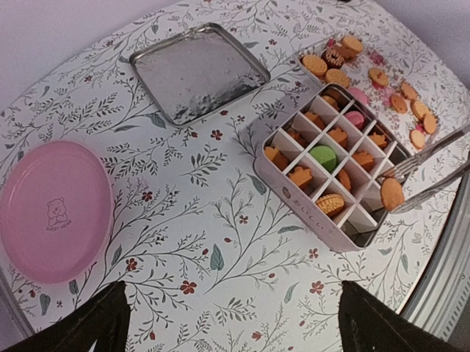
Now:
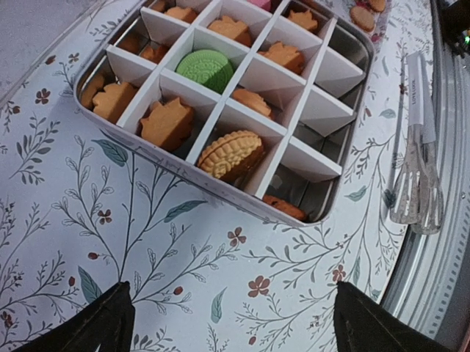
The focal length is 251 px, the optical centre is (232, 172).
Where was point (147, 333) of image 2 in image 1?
[241, 298]
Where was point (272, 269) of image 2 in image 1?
[327, 279]
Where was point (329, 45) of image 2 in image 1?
[389, 158]
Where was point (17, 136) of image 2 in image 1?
[192, 151]
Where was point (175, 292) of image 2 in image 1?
[269, 276]
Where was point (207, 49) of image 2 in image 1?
[326, 146]
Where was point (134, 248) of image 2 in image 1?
[255, 243]
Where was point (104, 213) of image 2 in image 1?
[244, 217]
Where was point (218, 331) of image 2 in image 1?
[285, 309]
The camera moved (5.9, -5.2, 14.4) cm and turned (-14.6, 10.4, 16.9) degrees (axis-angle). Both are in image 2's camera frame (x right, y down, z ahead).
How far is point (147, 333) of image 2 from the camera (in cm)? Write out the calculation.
In image 1: (241, 298)
Lens distortion: too large to triangulate
Depth ≈ 16.4 cm
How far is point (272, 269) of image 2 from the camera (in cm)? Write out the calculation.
In image 1: (327, 279)
Lens distortion: too large to triangulate
Depth ≈ 19.1 cm
